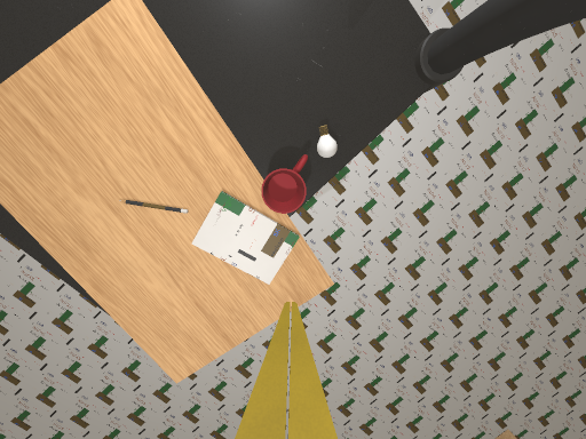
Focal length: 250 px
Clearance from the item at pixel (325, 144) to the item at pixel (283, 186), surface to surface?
~0.028 metres

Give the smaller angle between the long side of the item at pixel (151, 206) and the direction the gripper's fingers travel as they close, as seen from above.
~9 deg

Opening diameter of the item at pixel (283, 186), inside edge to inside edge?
~0.072 metres

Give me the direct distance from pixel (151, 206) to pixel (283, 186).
~0.261 metres

